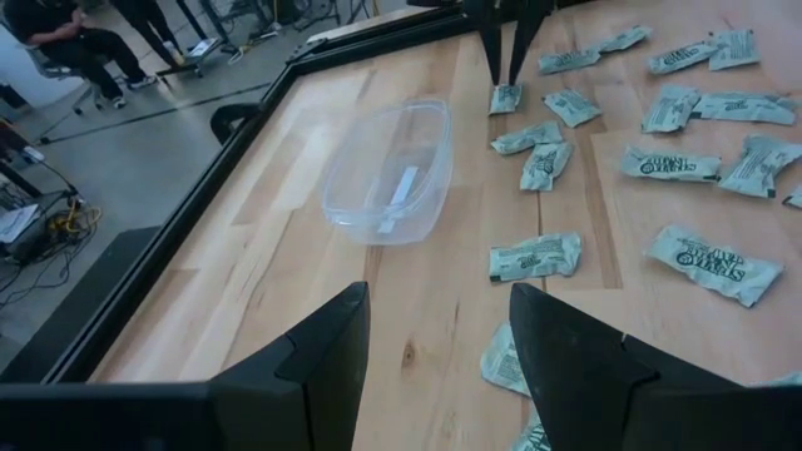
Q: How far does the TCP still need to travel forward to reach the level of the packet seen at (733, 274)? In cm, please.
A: That'd be 10.1 centimeters.
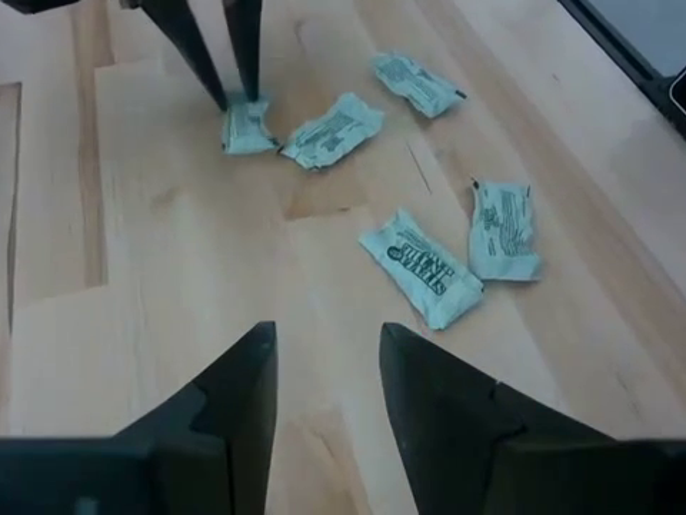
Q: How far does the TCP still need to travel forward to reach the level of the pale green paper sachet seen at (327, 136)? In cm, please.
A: That'd be 16.5 centimeters.
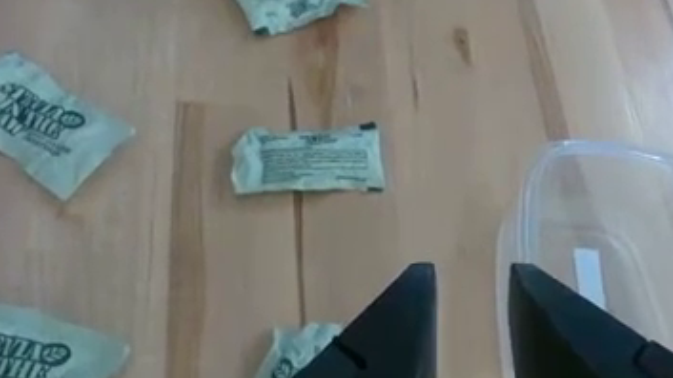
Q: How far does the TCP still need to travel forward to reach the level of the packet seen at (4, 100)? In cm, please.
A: That'd be 11.7 centimeters.
